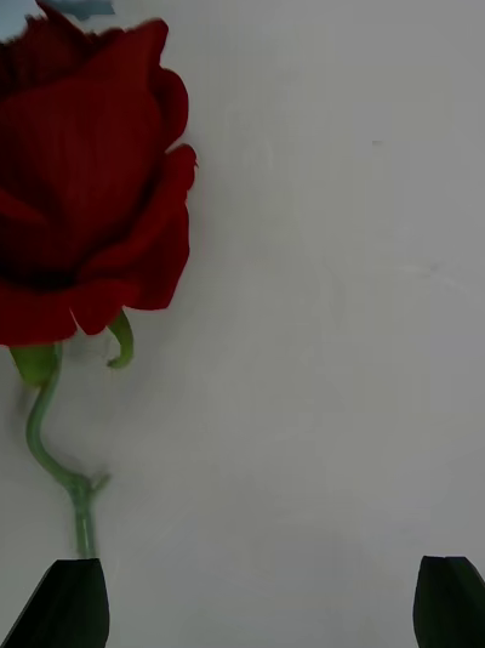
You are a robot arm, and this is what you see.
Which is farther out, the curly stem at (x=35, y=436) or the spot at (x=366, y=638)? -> the spot at (x=366, y=638)
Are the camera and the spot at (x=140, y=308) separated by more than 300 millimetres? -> no
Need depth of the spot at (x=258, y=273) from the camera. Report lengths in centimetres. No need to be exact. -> 17 centimetres
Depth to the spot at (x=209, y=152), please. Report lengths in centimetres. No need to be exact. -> 16 centimetres
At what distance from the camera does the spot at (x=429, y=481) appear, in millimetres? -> 194 millimetres
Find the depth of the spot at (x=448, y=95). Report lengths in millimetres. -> 171 millimetres
